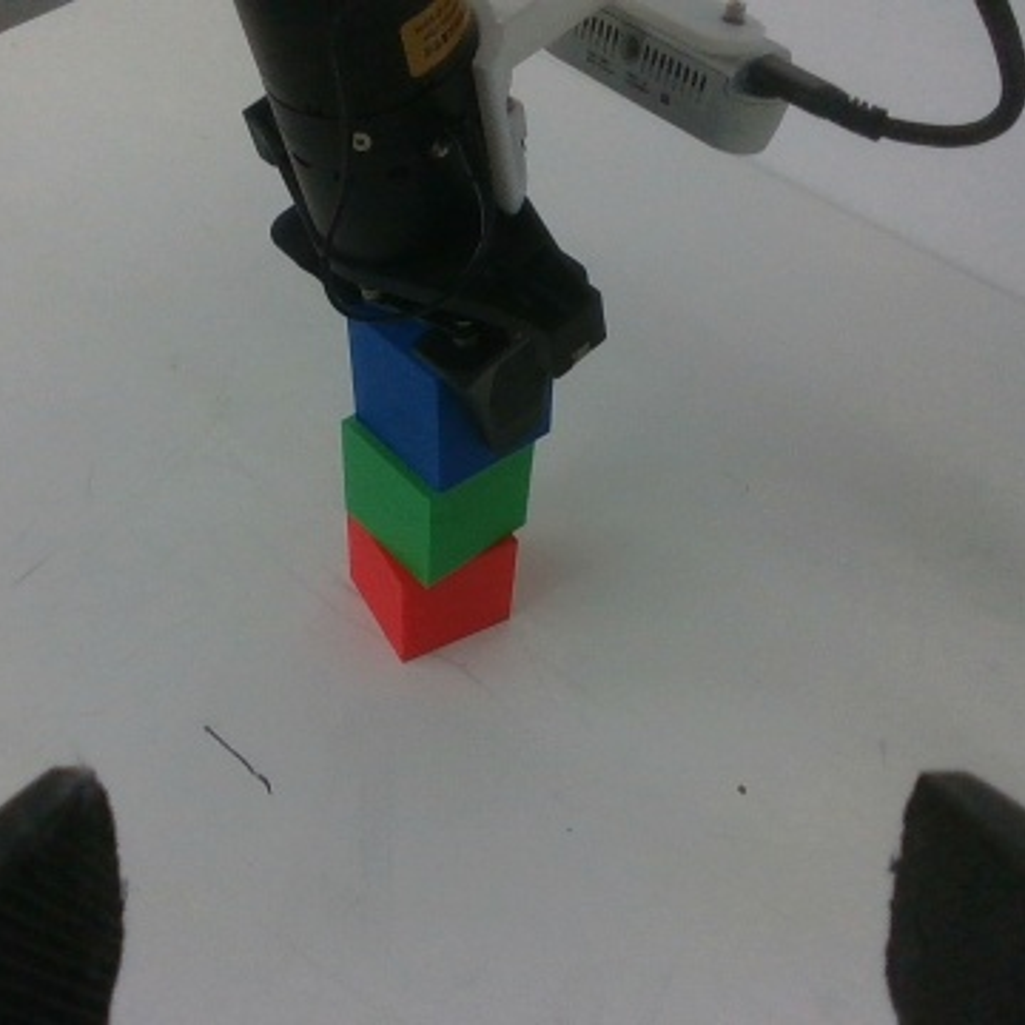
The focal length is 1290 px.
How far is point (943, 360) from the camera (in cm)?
65.1
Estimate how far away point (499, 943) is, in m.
0.45
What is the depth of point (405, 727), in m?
0.50
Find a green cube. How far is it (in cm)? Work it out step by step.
Pixel: (428, 525)
Endpoints: (346, 495), (520, 523)
Apparent span = sqrt((520 - 346)**2 + (523 - 495)**2) = 176 px
Actual span ~ 6.6 cm
Distance from the camera = focal length * actual span / apparent span = 1290 * 6.6 / 176 = 48.4 cm
